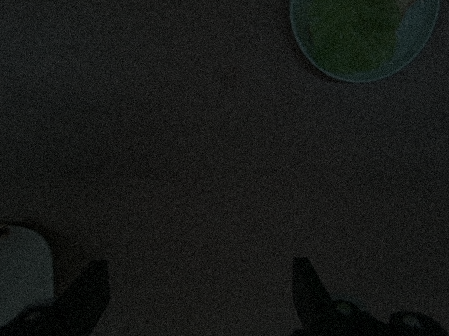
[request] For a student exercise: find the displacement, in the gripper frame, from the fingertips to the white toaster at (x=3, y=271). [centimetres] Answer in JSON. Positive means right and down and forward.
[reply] {"right_cm": -27.4, "down_cm": 12.1, "forward_cm": 22.7}
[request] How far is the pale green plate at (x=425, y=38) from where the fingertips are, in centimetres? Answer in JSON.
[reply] {"value_cm": 42.9}
